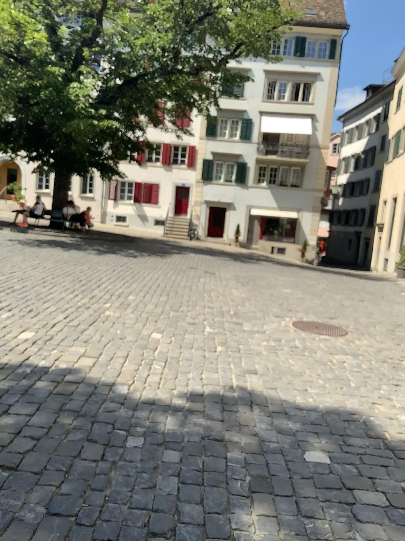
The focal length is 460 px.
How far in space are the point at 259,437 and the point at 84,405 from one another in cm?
127

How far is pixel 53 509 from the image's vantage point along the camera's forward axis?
2.21 m

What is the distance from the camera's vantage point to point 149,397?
11.8 ft

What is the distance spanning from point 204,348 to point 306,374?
1095mm

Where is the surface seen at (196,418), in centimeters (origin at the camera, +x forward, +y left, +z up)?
(333, 5, -109)

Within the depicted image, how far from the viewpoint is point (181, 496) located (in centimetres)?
242

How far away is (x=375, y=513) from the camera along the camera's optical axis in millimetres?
2455

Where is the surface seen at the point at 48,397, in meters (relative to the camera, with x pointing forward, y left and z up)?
(3.38, 1.15, -0.95)

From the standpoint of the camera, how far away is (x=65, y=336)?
4.76 meters

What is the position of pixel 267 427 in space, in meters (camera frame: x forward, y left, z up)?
(3.32, -0.47, -1.15)

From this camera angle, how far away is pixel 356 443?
320 centimetres

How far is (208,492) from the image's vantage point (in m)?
2.48

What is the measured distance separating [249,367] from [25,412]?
2145 mm

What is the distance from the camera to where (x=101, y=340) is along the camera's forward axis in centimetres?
479

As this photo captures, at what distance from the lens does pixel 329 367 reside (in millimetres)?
4703

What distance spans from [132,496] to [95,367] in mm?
1810
